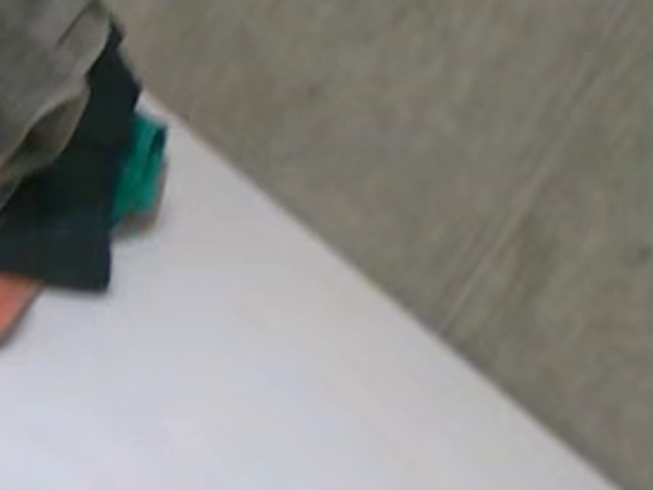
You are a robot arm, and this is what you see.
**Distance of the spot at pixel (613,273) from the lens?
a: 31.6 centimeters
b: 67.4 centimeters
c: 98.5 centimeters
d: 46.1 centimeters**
b

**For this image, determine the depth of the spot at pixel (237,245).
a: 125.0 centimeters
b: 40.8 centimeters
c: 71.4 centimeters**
c

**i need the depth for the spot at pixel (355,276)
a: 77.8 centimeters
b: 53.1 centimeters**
a

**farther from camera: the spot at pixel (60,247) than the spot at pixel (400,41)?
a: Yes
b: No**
b

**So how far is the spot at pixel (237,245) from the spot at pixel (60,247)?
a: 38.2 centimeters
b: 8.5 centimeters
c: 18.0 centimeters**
c

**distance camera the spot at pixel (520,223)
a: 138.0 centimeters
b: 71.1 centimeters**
b

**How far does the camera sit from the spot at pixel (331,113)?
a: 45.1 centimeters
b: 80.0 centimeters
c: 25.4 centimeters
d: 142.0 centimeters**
b

